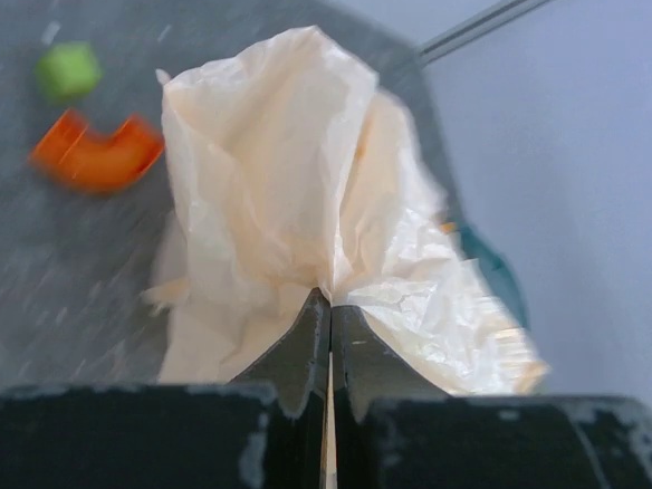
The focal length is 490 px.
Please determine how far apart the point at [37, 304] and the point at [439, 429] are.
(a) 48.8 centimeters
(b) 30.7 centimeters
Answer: b
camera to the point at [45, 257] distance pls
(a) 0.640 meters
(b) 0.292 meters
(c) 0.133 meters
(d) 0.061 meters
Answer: b
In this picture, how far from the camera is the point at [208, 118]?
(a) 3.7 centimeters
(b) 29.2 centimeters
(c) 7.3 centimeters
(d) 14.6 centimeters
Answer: d
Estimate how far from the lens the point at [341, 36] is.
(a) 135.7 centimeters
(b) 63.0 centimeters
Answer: b
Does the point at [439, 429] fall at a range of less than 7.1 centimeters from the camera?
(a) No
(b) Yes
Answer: b
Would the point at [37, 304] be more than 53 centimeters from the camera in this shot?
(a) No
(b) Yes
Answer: a
